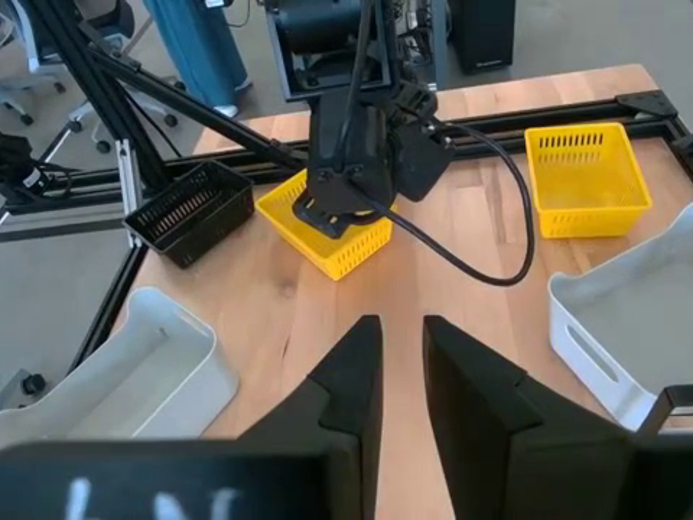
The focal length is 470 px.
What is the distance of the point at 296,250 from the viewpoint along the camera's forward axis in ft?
1.99

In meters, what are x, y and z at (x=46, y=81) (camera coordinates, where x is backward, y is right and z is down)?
(-3.359, -2.128, -1.269)

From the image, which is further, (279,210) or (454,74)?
(454,74)

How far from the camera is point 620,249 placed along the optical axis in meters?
0.51

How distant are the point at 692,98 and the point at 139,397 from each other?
2.13 meters

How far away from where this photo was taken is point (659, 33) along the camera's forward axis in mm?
2103

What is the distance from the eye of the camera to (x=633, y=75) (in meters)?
0.71

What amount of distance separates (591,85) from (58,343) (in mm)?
1852

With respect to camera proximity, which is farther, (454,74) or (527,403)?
(454,74)

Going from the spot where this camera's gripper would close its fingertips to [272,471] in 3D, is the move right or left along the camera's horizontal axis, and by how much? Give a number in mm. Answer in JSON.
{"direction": "left", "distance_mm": 19}

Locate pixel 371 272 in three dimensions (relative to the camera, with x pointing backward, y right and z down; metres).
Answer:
(-0.557, 0.031, 0.015)

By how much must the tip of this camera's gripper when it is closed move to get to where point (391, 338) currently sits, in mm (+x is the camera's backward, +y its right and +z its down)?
(-384, 35, 64)

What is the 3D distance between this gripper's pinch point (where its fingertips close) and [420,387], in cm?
36.3

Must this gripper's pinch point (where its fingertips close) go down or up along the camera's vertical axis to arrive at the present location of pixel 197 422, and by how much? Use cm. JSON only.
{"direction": "down", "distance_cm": 13.5}

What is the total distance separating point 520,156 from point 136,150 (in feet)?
1.79

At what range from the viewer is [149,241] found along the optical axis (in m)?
0.63

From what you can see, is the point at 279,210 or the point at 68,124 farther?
the point at 68,124

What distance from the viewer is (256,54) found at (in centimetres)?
275.8

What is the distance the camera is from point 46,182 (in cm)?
78.7

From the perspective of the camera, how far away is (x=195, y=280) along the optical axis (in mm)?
605

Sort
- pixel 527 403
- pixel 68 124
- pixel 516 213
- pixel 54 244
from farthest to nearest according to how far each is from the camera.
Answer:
pixel 68 124, pixel 54 244, pixel 516 213, pixel 527 403

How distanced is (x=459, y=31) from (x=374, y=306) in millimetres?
1994

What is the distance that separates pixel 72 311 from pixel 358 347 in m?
2.04

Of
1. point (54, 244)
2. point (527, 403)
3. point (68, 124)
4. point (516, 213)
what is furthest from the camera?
point (68, 124)

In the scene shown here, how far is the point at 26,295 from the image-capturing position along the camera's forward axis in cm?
194.2

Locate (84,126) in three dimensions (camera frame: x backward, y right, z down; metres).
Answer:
(-2.866, -1.587, -0.810)

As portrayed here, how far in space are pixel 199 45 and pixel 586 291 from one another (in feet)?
6.98
